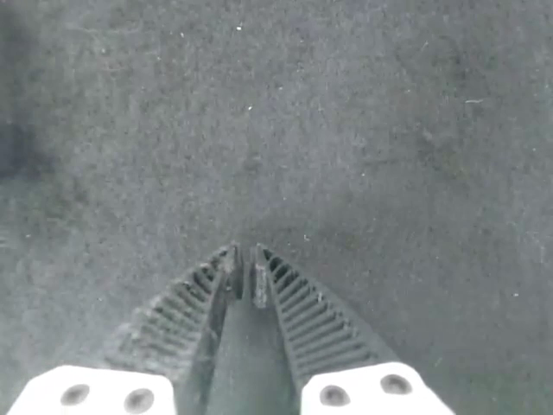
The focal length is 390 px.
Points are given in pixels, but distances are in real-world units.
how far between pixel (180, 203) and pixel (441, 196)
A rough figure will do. About 102 millimetres.
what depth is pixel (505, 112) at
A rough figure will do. About 156 millimetres.
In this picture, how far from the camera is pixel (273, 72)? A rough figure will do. About 153 millimetres.
